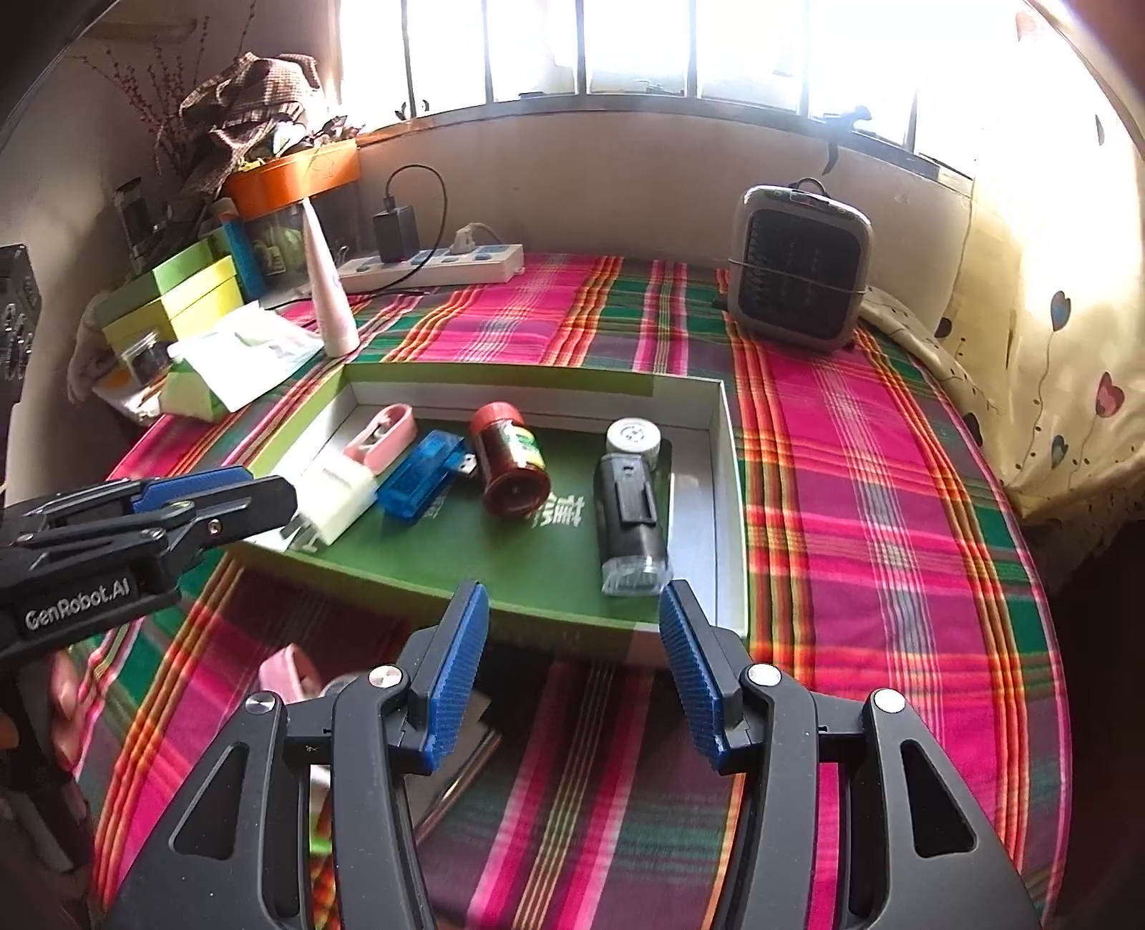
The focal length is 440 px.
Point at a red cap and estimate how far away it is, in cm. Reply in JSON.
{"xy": [499, 411], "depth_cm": 21.7}
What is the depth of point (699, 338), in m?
0.333
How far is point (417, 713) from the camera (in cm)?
7.1
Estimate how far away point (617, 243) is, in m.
0.517
